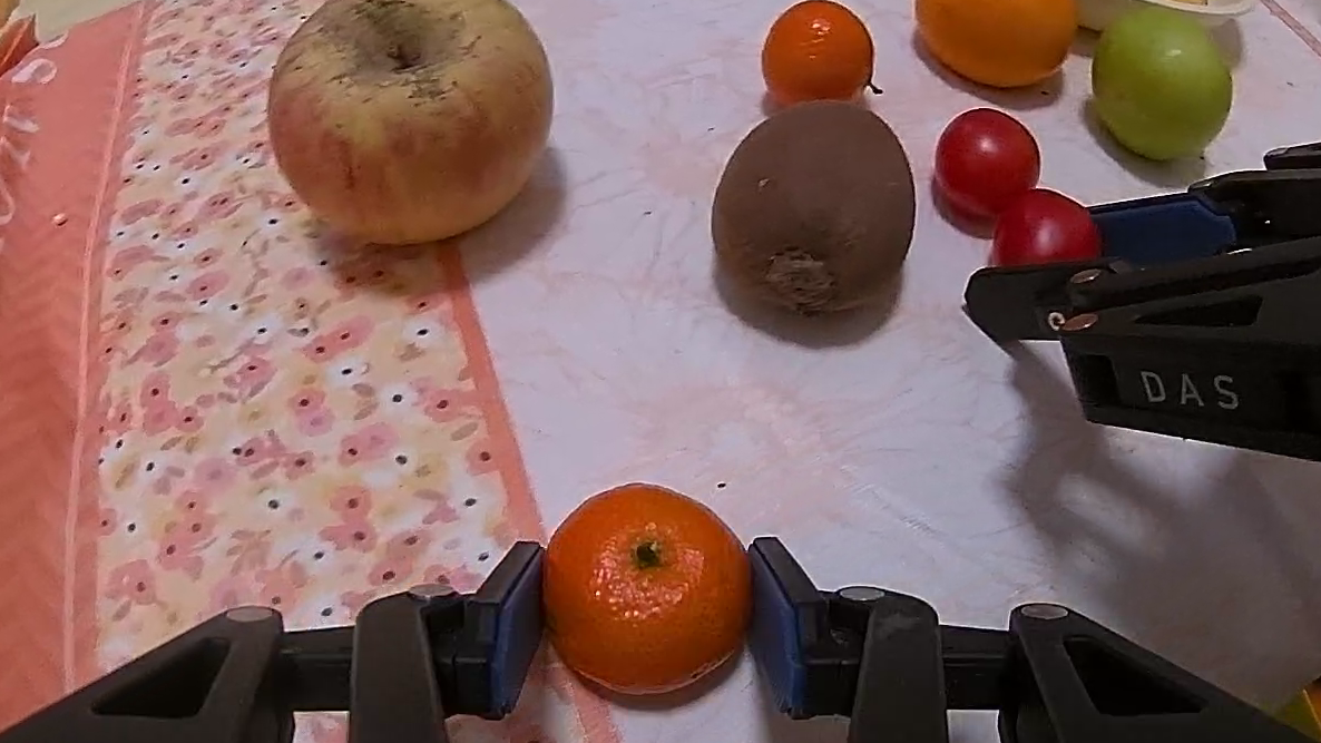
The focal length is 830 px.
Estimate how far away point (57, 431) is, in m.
0.18
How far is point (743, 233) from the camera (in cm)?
18.8
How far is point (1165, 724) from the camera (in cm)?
6.5
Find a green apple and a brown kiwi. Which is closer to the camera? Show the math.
Green apple: pixel (1162, 80), depth ≈ 21.8 cm
Brown kiwi: pixel (815, 201), depth ≈ 18.3 cm
Depths: 18.3 < 21.8
Closer to the camera: brown kiwi
